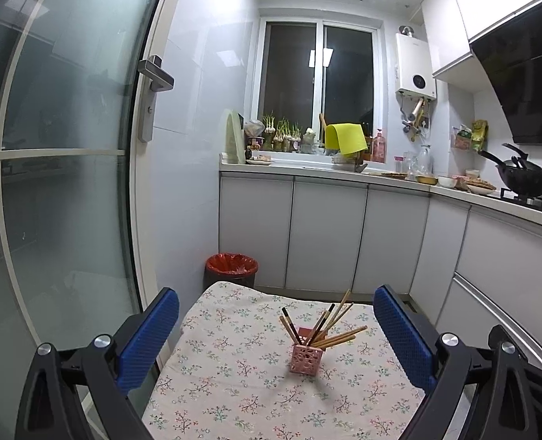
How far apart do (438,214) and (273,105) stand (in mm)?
1443

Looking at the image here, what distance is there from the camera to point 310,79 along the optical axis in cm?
171.9

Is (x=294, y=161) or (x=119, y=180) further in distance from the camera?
(x=294, y=161)

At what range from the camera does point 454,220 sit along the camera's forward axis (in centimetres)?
91.0

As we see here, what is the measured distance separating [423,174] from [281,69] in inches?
54.39

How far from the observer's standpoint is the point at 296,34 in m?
1.647

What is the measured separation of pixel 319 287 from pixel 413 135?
4.440 feet

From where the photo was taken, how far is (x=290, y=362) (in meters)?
0.498

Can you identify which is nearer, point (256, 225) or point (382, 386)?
point (382, 386)

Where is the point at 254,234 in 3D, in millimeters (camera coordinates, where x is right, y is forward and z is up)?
(-91, 1315, -77)

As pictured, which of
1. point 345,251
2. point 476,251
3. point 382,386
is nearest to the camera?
point 382,386

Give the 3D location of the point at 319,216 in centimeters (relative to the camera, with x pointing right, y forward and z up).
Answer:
(25.2, 125.6, 1.7)

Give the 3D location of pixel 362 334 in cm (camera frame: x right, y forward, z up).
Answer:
(27.4, 63.9, -34.5)

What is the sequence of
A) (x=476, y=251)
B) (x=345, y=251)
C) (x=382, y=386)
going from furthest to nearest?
(x=345, y=251) > (x=476, y=251) > (x=382, y=386)

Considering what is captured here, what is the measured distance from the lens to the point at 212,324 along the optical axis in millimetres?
645

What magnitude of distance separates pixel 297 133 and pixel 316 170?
0.690m

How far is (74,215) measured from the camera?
26.2 cm

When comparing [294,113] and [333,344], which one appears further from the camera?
[294,113]

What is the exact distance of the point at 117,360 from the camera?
0.204ft

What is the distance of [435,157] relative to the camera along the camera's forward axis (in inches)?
57.20

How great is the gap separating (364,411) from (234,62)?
5.436 ft

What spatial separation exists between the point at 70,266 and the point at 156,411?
0.332 metres

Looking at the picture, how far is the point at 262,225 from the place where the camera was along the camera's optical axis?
1.300 meters
